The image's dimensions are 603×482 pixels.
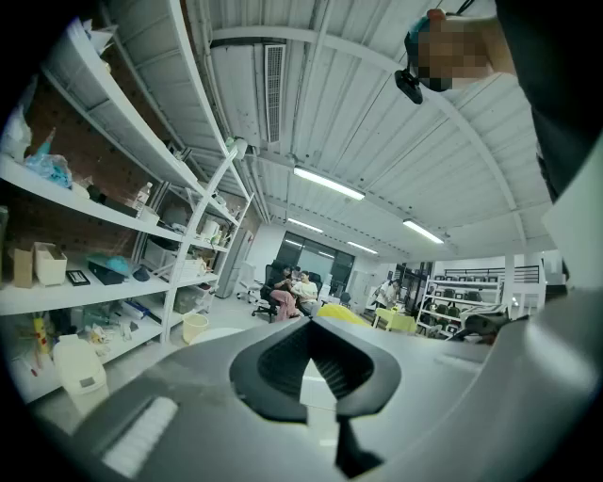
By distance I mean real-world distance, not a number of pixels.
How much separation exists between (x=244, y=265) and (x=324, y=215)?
2.613 metres

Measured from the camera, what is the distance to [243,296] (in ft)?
9.806

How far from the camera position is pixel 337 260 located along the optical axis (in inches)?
207.00

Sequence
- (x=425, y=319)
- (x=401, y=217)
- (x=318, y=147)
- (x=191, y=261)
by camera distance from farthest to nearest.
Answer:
(x=425, y=319) → (x=401, y=217) → (x=318, y=147) → (x=191, y=261)

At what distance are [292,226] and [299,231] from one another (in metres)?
0.294

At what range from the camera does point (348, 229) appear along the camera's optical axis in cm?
441.4

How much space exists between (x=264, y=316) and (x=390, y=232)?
3827 millimetres

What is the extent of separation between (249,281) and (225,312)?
0.950 m

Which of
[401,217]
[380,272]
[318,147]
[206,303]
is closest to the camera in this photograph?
[206,303]

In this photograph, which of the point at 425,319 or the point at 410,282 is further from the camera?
the point at 410,282

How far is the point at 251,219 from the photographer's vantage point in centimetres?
442.1

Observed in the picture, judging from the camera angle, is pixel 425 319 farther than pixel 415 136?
Yes

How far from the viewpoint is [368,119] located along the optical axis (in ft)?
4.036

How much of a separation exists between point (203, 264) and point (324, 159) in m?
2.301

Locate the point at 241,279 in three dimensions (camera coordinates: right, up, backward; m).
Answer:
(-1.478, -0.754, -3.008)

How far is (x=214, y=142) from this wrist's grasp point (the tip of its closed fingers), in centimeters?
149.3

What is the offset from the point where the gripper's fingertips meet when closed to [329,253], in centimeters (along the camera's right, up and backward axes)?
(81.7, -24.2, -515.7)

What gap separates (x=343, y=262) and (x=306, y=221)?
209.4cm

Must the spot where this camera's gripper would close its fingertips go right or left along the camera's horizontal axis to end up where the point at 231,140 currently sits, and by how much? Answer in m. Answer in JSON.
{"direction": "left", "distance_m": 0.723}

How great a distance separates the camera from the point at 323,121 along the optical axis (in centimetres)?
145.6

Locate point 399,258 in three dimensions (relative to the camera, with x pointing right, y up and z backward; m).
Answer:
(3.531, -0.479, -4.873)

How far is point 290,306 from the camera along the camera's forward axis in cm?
225.1

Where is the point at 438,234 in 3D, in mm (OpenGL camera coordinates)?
(3229, 272, -2770)

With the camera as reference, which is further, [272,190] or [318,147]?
[272,190]

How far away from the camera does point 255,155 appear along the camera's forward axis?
200.0 cm

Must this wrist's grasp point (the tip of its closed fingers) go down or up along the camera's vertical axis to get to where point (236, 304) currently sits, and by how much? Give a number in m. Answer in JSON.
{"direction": "down", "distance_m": 1.102}

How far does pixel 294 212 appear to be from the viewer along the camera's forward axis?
418.4cm
